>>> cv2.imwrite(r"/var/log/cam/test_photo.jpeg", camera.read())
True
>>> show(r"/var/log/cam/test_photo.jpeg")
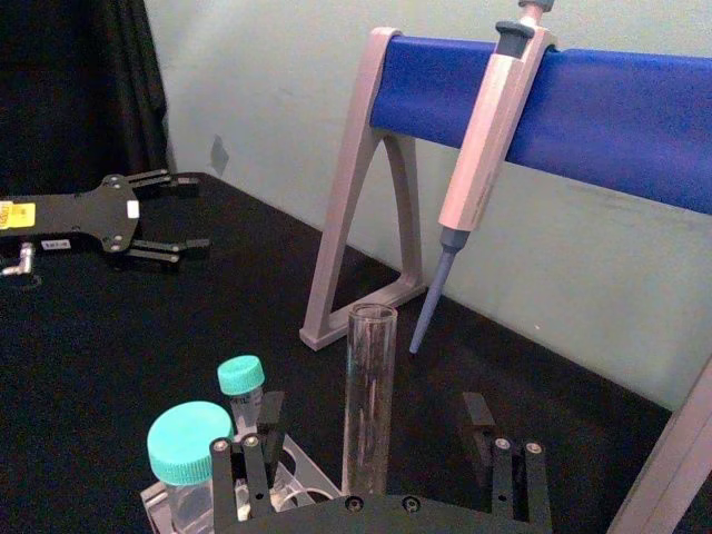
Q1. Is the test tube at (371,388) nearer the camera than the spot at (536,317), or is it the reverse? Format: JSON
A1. {"answer": "test tube at (371,388)"}

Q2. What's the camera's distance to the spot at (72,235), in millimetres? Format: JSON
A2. {"answer_mm": 328}

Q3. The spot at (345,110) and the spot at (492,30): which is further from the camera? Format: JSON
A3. {"answer": "spot at (345,110)"}

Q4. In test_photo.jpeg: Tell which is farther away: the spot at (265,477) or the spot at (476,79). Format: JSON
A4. {"answer": "spot at (476,79)"}

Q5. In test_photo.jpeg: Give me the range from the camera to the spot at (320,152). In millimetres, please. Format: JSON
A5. {"answer_mm": 599}

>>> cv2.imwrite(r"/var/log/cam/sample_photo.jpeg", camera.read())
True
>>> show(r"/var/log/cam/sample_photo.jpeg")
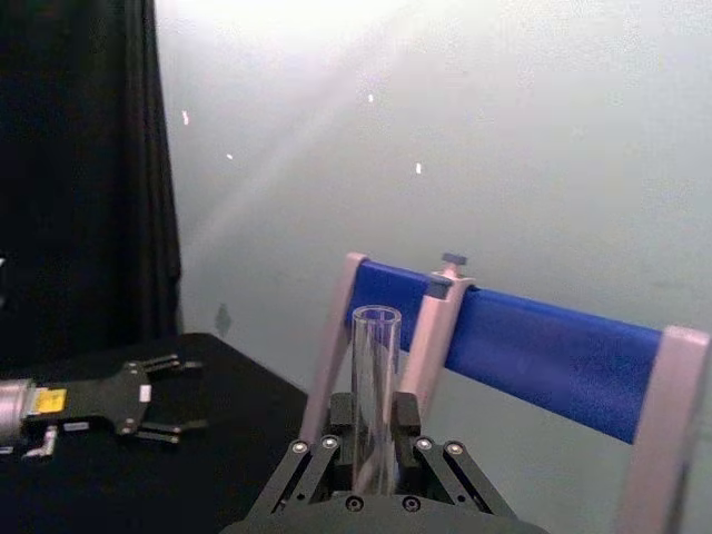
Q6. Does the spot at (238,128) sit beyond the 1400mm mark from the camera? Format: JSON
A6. {"answer": false}

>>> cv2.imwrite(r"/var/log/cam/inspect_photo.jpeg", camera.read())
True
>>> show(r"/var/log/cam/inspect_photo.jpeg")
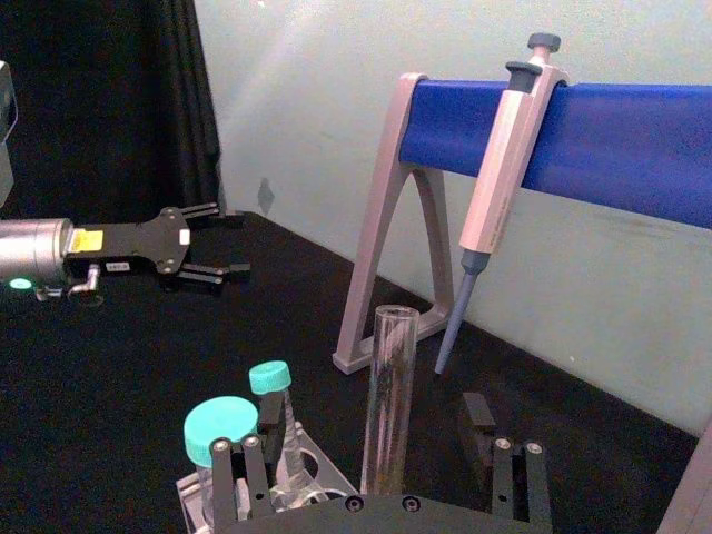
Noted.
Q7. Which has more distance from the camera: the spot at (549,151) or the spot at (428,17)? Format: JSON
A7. {"answer": "spot at (428,17)"}

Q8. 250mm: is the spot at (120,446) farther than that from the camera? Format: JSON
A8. {"answer": true}

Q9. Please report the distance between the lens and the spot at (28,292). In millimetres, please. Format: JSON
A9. {"answer_mm": 371}

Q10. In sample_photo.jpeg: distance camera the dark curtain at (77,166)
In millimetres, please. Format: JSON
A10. {"answer_mm": 885}

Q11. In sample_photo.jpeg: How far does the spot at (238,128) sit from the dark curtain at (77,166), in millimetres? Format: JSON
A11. {"answer_mm": 384}

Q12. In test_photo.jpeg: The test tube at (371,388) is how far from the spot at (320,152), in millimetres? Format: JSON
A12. {"answer_mm": 501}

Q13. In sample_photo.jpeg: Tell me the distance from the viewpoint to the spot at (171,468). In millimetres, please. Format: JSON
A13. {"answer_mm": 516}

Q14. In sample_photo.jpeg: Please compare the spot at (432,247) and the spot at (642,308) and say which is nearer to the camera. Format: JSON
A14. {"answer": "spot at (642,308)"}

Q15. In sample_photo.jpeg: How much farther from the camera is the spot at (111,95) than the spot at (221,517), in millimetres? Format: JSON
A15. {"answer_mm": 462}

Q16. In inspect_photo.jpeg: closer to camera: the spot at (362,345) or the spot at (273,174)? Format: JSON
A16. {"answer": "spot at (362,345)"}

